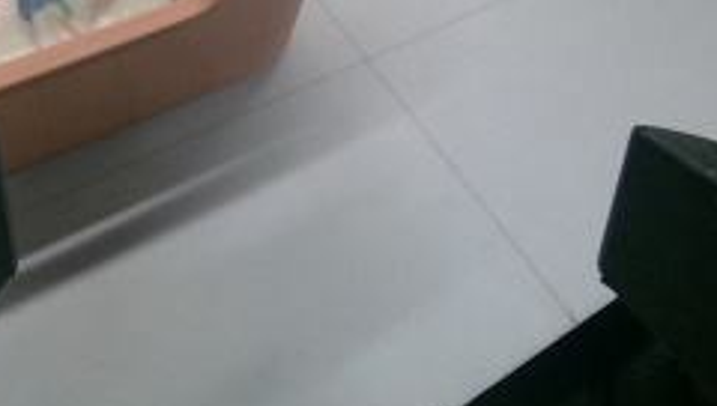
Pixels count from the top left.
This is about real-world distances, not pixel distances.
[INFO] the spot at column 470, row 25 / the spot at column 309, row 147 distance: 8.3 cm
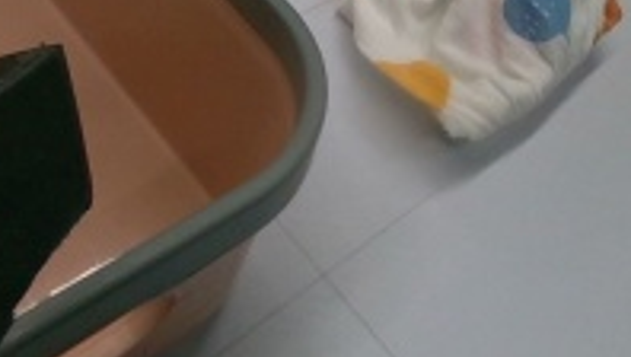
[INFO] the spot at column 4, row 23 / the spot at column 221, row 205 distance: 15.9 cm
